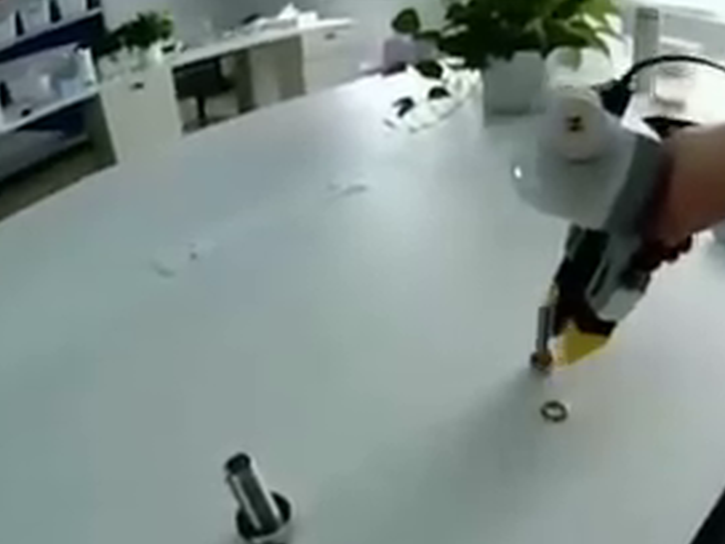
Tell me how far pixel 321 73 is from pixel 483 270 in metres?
3.030

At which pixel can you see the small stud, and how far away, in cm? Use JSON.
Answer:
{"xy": [542, 358], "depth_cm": 41.2}

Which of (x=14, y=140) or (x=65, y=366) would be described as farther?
(x=14, y=140)

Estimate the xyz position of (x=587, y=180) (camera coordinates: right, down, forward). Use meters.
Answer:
(0.118, -0.052, 0.282)

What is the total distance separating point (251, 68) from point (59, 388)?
3.628 meters

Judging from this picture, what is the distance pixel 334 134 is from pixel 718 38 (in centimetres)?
212.4

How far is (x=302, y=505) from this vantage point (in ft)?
1.114

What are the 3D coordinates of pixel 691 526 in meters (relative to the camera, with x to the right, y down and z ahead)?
(0.198, 0.150, 0.274)

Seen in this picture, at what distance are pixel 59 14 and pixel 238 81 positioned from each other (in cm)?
223.0

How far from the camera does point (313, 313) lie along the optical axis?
1.731 feet

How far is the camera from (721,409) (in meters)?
0.350

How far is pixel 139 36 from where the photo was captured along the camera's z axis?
3.078 metres

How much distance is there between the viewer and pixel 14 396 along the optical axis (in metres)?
0.487

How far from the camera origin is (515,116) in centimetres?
102.1

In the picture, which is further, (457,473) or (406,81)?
(406,81)

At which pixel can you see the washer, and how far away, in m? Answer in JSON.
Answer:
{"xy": [553, 412], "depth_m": 0.378}

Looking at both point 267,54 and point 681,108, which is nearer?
point 681,108

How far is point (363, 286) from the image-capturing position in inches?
21.89

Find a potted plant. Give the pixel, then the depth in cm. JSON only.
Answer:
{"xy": [515, 1], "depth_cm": 91.4}

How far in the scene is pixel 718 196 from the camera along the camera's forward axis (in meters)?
0.269
